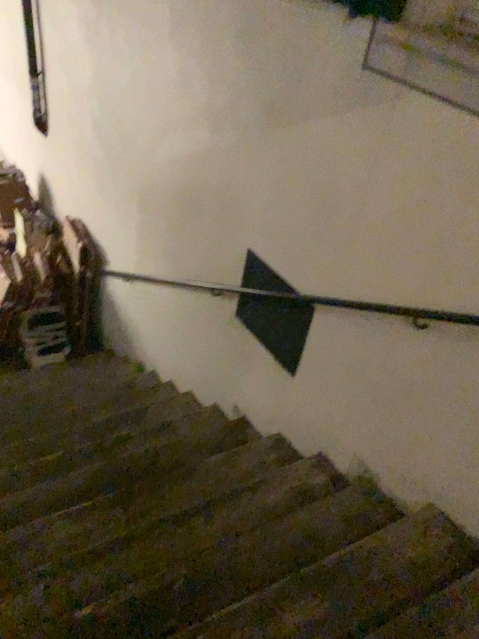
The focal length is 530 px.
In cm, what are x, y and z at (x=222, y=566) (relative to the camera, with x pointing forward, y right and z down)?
(198, -6, 95)

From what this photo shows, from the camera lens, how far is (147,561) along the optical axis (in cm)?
203

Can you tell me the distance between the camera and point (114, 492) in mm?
2553

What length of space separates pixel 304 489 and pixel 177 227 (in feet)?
6.42

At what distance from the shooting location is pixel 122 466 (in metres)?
2.77

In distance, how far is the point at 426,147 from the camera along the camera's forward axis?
5.89ft

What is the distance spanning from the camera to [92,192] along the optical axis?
4910 millimetres

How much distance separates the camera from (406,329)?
2082mm

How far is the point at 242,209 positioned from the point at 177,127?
81cm

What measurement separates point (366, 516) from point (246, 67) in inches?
82.6

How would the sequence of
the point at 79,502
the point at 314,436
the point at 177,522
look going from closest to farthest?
the point at 177,522
the point at 79,502
the point at 314,436

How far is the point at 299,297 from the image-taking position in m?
2.62

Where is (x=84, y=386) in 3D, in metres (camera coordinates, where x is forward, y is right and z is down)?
(4.14, -1.21, 0.58)

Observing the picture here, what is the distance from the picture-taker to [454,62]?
1.64 meters

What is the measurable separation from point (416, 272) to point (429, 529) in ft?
3.16

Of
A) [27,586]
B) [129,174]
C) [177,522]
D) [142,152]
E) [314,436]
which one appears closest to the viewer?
[27,586]

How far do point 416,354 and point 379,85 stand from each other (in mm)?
1013

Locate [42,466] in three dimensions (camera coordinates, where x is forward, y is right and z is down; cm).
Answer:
(292, -109, 85)

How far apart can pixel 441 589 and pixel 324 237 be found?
1.43 meters

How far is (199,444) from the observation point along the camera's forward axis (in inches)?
118

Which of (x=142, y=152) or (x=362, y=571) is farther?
(x=142, y=152)

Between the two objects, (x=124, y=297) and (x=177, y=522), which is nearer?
(x=177, y=522)

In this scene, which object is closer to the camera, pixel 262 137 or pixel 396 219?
pixel 396 219
